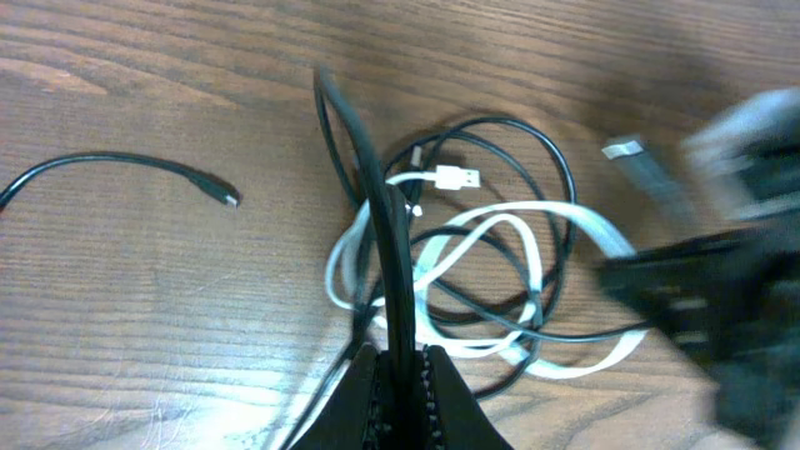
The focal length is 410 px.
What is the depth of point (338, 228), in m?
0.254
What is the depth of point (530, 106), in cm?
29.0
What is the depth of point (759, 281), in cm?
15.9
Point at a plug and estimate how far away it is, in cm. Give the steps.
Location: (454, 176)
Opposite edges: (436, 177), (479, 177)
Apparent size = 479 − 436 = 43 px
Real size ≈ 2.9 cm
Distance from the camera = focal length × real size / apparent size = 410 × 2.9 / 43 = 27.7 cm
